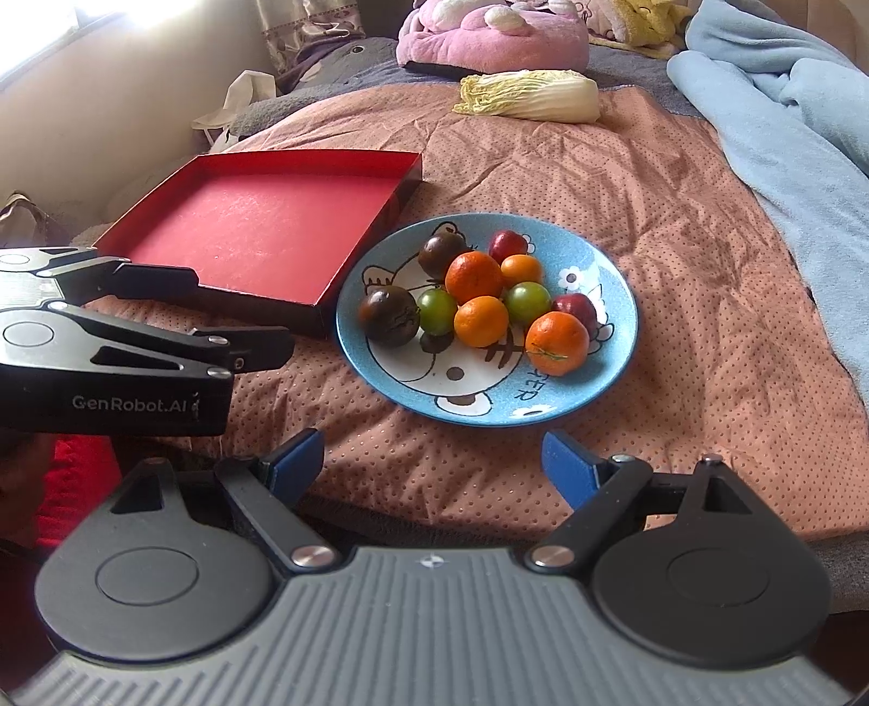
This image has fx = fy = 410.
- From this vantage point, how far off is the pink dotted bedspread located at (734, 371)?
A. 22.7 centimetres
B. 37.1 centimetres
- A.
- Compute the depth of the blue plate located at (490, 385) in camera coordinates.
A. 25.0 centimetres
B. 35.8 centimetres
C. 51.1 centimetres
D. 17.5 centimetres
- A.
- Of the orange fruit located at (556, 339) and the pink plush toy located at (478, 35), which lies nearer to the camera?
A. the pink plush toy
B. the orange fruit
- B.
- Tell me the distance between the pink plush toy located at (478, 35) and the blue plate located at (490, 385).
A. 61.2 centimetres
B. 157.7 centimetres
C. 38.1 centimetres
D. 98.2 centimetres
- A.
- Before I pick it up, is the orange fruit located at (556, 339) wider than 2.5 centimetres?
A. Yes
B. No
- A.
